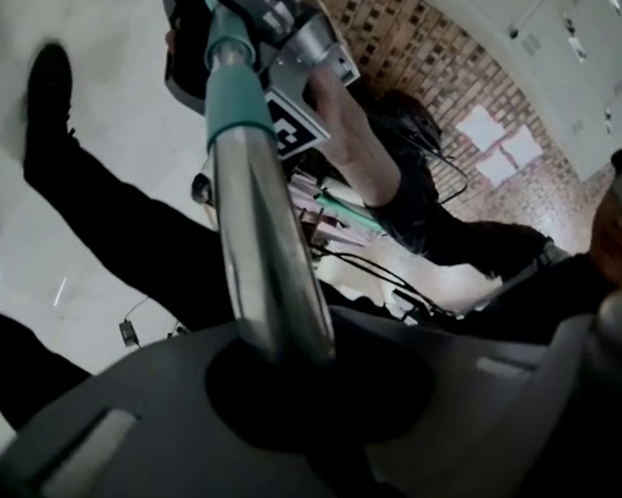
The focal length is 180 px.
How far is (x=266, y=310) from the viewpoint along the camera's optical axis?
72mm

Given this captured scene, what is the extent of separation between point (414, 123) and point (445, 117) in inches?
14.91

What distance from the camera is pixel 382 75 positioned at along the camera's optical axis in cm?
64.4

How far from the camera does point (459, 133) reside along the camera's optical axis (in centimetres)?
77.6

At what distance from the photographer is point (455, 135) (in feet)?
2.619

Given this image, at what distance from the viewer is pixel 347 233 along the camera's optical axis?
4.802ft

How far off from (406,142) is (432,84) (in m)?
0.347

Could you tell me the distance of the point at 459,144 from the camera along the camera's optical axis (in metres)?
0.835

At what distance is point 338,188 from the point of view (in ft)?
3.101

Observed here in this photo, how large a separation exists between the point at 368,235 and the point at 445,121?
3.192 ft

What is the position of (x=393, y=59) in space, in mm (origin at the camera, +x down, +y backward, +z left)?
(-862, -555, -398)

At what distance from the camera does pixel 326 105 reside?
0.430 ft

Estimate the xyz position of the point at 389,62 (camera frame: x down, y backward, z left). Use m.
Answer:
(-0.861, -0.573, -0.379)

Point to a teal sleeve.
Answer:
(236, 94)
